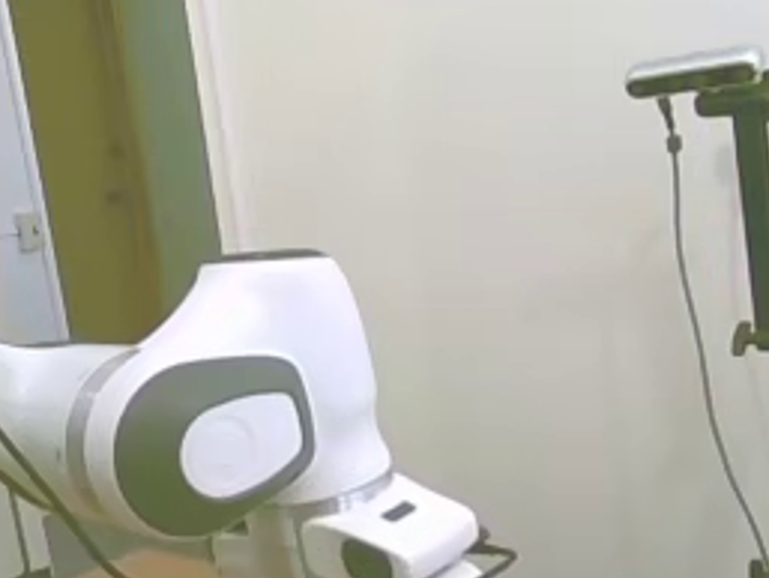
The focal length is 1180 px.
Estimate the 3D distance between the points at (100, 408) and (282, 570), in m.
0.146
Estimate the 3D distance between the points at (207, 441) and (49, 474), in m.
0.102
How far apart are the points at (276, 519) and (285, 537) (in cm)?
1.1
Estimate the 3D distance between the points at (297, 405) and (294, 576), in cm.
10.7
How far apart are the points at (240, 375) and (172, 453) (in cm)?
5.1
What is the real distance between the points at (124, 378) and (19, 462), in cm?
10.2
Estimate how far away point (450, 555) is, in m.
0.612
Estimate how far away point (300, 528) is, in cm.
62.7
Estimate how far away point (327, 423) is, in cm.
61.5
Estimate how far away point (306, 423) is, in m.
0.590
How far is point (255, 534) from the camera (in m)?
0.649
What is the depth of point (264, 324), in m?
0.592
